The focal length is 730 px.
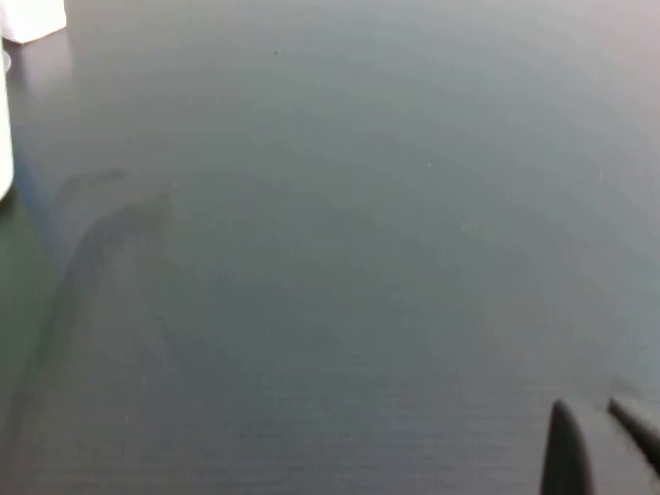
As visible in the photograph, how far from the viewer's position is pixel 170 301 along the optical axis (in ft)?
0.777

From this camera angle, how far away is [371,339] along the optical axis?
232 mm

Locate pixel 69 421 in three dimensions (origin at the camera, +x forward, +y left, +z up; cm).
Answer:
(19.9, 7.2, -4.8)

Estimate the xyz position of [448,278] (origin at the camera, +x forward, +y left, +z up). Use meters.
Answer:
(0.258, -0.042, -0.011)

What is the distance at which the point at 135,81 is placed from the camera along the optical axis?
1.128ft

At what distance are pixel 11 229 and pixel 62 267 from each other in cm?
2.9

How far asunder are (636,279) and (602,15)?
0.796ft

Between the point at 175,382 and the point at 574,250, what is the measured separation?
0.155 m

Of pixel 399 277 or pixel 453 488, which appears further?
pixel 399 277

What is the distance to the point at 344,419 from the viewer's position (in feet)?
0.685

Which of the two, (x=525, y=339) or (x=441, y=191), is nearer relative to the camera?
(x=525, y=339)

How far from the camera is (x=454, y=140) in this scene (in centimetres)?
32.6

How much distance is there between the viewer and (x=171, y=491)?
7.36 inches

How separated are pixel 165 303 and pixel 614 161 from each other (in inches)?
8.11

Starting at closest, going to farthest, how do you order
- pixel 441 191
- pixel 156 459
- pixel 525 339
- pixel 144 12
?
1. pixel 156 459
2. pixel 525 339
3. pixel 441 191
4. pixel 144 12

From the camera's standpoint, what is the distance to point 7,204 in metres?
0.267

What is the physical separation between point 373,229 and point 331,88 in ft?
0.352

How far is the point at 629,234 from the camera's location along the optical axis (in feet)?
0.938

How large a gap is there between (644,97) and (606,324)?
172 millimetres

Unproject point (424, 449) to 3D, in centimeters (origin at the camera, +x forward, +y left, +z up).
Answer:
(20.4, -2.6, -5.6)

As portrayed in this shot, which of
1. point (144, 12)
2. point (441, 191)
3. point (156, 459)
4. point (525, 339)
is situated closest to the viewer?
point (156, 459)

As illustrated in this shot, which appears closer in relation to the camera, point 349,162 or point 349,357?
point 349,357

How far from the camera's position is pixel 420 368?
0.740 ft
